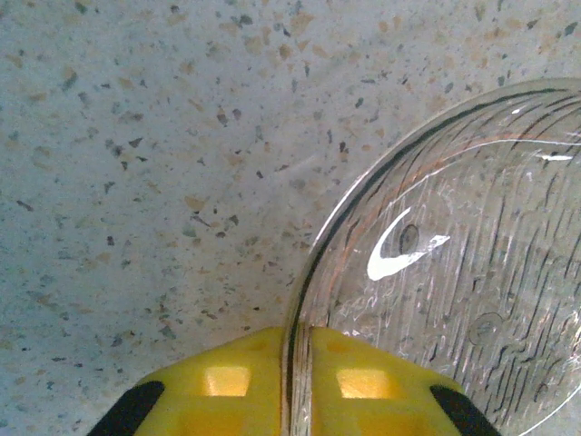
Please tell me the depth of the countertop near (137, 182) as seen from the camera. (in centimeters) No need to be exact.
7
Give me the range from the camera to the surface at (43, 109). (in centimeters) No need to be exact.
7
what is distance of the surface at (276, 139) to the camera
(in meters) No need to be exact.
0.08
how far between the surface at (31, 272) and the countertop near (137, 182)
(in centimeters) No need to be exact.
3
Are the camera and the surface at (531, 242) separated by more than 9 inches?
no
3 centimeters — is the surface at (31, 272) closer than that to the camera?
no
